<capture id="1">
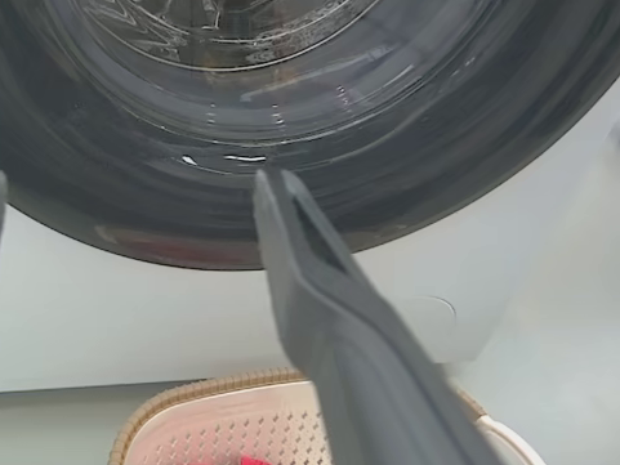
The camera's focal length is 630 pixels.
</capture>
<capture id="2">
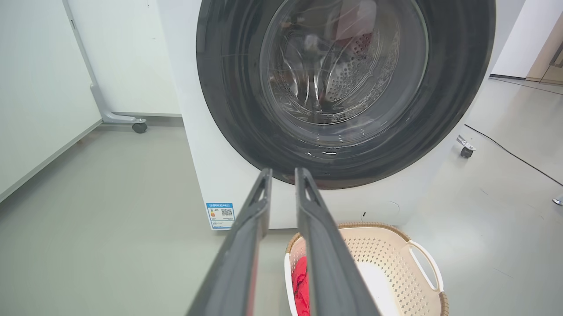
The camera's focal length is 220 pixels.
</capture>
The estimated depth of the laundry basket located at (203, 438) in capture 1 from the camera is 520 mm.
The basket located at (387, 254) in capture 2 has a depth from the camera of 531 mm.
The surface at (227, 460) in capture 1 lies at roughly 550 mm from the camera.
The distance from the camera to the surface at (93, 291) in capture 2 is 483 mm.
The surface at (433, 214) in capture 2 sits 783 mm from the camera.
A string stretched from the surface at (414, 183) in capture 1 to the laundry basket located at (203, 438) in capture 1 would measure 259 mm.
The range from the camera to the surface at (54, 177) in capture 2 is 766 mm.
